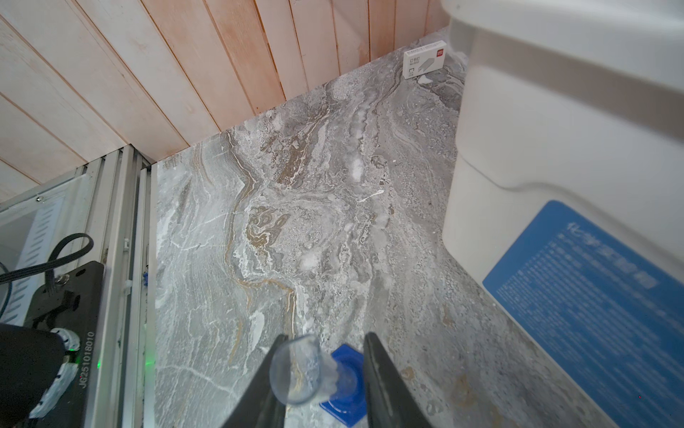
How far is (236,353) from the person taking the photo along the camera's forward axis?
0.192 metres

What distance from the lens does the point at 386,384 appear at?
0.067m

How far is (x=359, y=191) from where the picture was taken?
256 mm

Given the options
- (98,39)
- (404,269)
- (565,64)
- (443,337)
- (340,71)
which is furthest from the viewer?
(340,71)

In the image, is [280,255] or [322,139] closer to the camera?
[280,255]

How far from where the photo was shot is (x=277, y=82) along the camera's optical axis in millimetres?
438

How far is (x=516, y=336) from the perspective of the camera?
163mm

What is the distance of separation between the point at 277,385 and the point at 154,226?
29.6cm

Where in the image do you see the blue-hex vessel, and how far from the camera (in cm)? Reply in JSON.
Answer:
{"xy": [296, 370], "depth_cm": 7.2}

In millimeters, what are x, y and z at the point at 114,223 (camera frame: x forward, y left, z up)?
(307, 272, -16)

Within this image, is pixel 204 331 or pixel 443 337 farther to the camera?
pixel 204 331

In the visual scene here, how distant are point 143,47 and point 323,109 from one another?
0.867 feet

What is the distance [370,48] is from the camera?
1.522 feet

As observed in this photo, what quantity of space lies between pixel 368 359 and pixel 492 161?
9.5cm

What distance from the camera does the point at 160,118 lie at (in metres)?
0.401

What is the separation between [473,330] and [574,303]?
0.077 m

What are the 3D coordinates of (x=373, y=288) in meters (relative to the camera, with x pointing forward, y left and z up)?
(0.198, -0.040, -0.061)

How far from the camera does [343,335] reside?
184 millimetres
